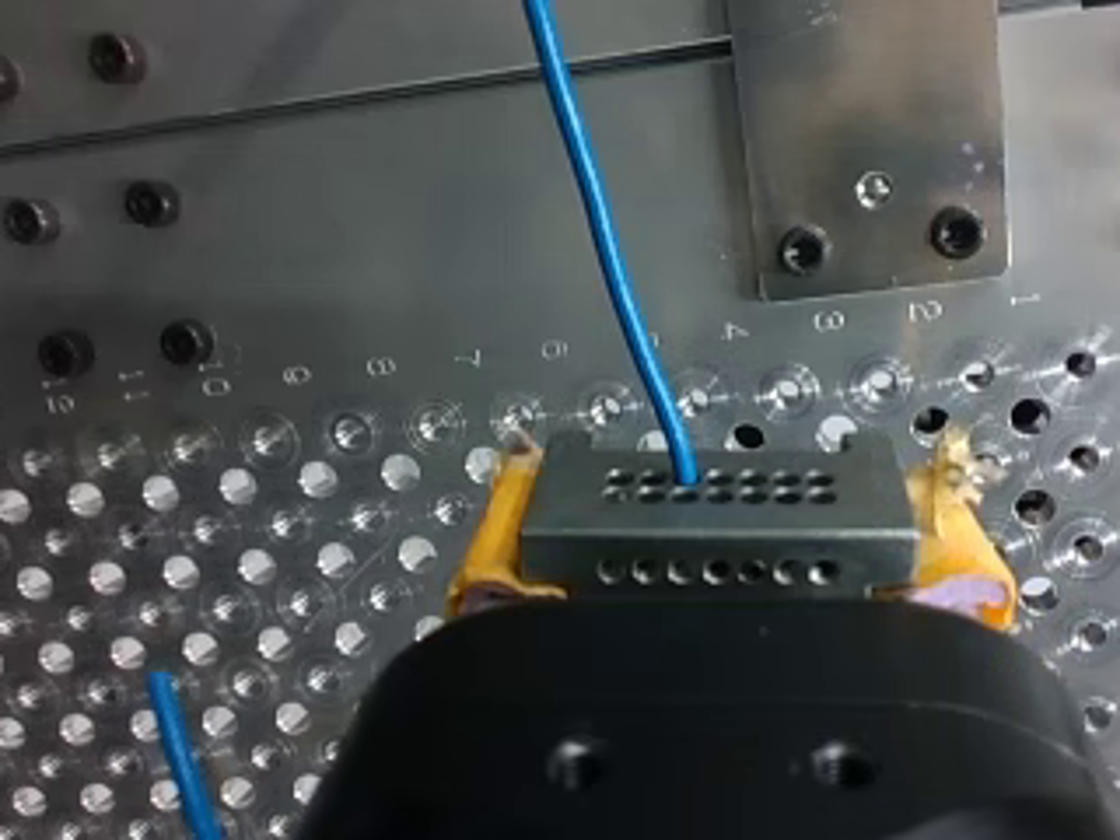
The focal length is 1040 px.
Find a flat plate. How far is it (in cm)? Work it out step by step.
Pixel: (869, 141)
Opposite edges: (747, 151), (1002, 137)
Size in pixels = sqrt((1002 - 747)^2 + (151 - 137)^2) = 255 px
Actual size ≈ 5.1 cm
Depth = focal length * actual size / size in pixels = 1040 * 5.1 / 255 = 20.8 cm
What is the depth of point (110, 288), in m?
0.243
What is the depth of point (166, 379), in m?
0.247
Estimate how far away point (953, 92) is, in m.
0.206
